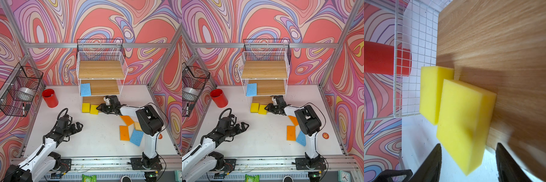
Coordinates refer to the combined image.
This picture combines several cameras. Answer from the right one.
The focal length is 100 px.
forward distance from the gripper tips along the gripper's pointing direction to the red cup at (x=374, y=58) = 27cm
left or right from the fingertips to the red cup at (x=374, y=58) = left
